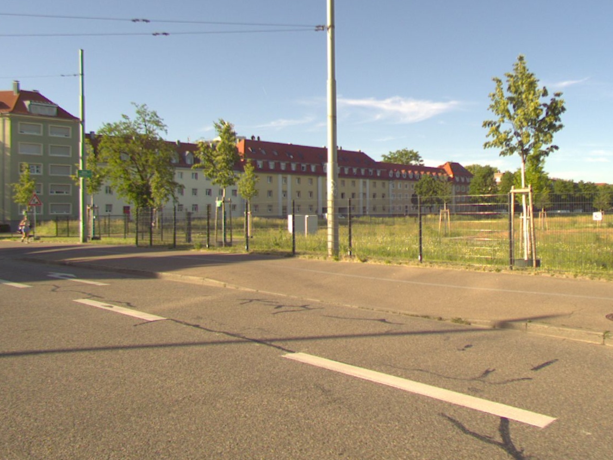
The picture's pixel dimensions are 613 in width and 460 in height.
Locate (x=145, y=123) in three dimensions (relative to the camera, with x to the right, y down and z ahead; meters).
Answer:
(-21.38, -13.93, 74.93)

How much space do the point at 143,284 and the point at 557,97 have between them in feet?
36.2

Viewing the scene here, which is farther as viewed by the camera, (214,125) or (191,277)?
(214,125)

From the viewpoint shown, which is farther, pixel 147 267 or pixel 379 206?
pixel 147 267

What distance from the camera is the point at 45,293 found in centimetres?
1206

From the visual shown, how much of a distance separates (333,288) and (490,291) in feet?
10.5

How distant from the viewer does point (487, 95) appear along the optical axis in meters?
13.8

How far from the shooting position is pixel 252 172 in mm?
43169

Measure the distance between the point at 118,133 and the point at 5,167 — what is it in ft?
72.8

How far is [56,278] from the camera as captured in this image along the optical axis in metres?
15.4

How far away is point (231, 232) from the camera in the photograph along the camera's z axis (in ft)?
79.8

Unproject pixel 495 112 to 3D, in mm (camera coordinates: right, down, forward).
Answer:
(5111, -3082, 14081)

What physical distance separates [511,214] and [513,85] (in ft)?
10.6

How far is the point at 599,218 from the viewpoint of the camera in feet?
33.8

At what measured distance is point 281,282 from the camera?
1262 cm

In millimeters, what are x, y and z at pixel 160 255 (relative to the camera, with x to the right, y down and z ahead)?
(-5500, 899, 21469)

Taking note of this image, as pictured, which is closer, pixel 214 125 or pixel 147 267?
pixel 147 267

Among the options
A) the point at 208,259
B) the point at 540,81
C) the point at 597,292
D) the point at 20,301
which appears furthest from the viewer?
the point at 208,259

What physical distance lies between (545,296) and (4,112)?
91330mm

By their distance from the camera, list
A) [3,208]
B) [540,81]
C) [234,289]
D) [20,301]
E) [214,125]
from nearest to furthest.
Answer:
[20,301]
[234,289]
[540,81]
[214,125]
[3,208]

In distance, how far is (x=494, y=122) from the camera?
1370 centimetres

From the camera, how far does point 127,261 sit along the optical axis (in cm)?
1903

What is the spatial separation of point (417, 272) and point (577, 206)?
3.98 meters
